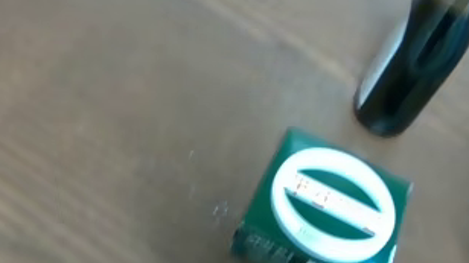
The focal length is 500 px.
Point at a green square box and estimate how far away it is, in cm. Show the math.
Pixel: (317, 233)
Edge pixels: (257, 187), (393, 253)
Span in the image = sqrt((393 - 257)^2 + (253 - 187)^2) = 151 px
Actual span ≈ 6.3 cm
Distance from the camera = focal length * actual span / span in the image = 500 * 6.3 / 151 = 20.9 cm
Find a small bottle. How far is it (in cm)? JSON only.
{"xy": [425, 46], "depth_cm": 22.7}
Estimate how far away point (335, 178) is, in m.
0.22
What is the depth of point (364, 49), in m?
0.32
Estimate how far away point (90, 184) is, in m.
0.22
